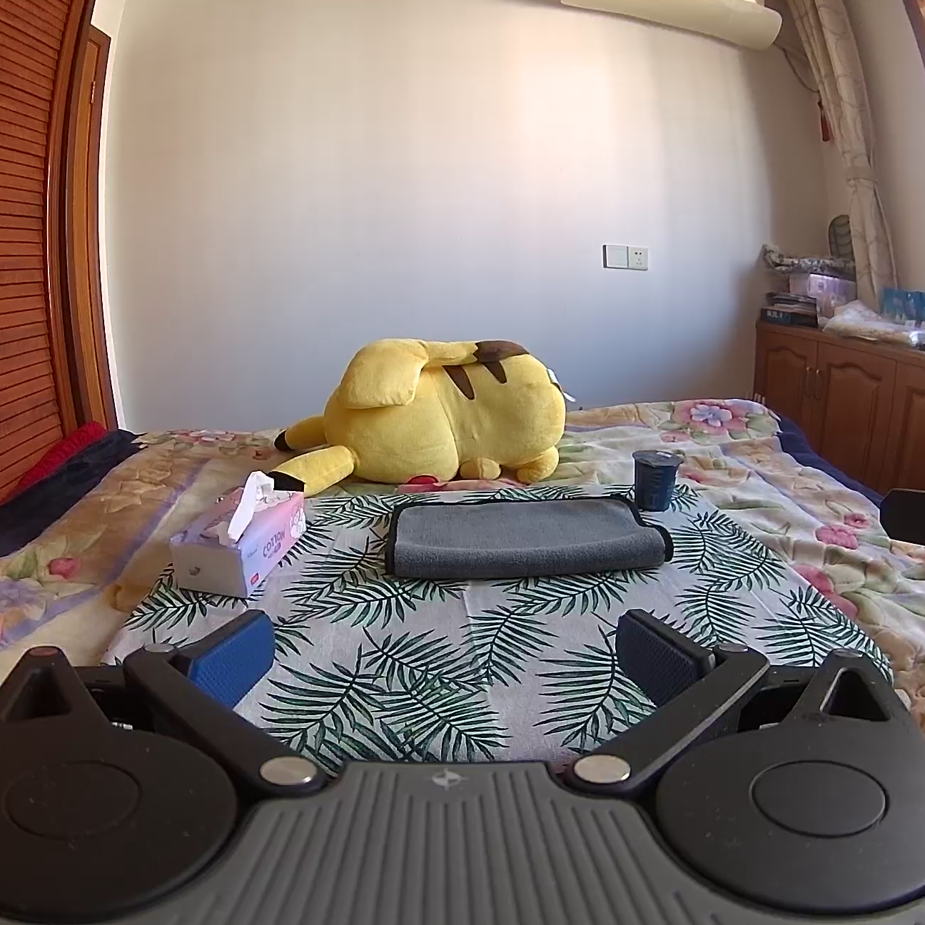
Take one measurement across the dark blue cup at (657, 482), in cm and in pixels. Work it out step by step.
Physical size ≈ 7.8 cm
Edge pixels: (657, 450), (657, 512)
Size in the image = 512 - 450 = 62 px
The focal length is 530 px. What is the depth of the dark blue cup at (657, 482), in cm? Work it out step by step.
Depth = focal length * physical size / size in the image = 530 * 7.8 / 62 = 66.7 cm
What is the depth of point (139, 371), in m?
1.698
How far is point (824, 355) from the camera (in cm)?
137.5
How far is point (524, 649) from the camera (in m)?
0.399
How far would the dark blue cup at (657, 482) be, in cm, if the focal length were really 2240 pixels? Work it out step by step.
Depth = focal length * physical size / size in the image = 2240 * 7.8 / 62 = 281.8 cm
